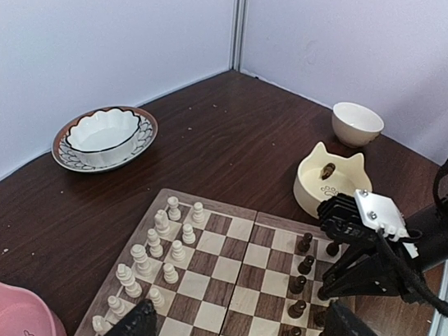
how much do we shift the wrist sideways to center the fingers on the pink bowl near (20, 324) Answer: Left 26.1 cm
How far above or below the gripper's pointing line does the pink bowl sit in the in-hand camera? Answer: Down 17.0 cm
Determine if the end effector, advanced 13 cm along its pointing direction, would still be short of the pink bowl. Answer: Nope
